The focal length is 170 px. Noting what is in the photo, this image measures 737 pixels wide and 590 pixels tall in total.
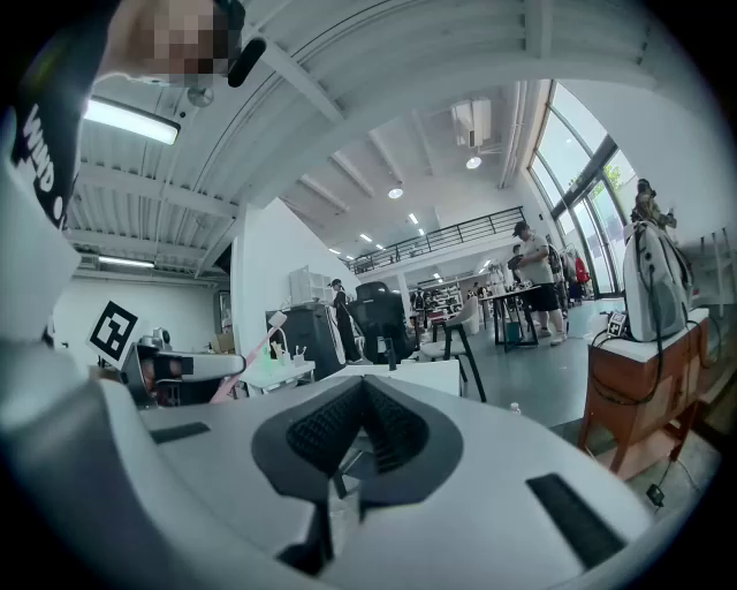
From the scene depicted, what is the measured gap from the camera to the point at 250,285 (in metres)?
1.64

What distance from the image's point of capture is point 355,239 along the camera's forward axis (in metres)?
7.72

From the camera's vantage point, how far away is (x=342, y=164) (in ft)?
16.88

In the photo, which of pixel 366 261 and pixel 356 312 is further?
pixel 366 261

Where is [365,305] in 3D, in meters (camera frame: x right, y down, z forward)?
(-0.031, 0.124, 1.497)

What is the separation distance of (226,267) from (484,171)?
27.774ft

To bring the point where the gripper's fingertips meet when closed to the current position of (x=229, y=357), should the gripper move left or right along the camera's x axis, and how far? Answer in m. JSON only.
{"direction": "left", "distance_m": 0.168}

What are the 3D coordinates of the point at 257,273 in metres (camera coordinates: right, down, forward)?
(-1.252, -0.201, 1.745)

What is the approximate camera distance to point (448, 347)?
1.11 meters

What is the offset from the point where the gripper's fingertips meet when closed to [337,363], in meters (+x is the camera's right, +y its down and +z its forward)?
(-0.359, 0.793, 1.829)

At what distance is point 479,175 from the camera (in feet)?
17.13

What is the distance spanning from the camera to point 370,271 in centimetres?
695.0

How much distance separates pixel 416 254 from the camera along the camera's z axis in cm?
668.1

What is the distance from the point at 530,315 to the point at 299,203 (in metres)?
7.82

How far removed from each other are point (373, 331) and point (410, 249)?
18.998 ft

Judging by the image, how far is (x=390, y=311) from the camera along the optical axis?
4.848 feet

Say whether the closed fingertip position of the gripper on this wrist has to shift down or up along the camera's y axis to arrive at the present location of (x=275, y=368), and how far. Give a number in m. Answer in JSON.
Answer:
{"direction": "down", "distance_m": 0.589}

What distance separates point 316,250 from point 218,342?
281.7 centimetres

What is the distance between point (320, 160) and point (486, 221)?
20.222 feet

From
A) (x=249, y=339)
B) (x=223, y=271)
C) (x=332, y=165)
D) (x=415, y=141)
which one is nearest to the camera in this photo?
(x=249, y=339)

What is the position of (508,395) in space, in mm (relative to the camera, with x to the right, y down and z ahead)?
(1044, 782, 977)

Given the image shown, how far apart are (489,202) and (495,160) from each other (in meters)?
1.54

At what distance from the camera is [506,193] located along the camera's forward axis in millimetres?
4945

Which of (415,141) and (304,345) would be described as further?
(415,141)

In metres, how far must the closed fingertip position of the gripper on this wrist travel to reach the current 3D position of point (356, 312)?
1.48

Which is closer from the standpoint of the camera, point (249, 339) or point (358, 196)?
point (249, 339)

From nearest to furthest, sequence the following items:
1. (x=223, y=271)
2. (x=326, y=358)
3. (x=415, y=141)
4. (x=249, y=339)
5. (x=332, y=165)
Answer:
(x=249, y=339), (x=326, y=358), (x=223, y=271), (x=415, y=141), (x=332, y=165)
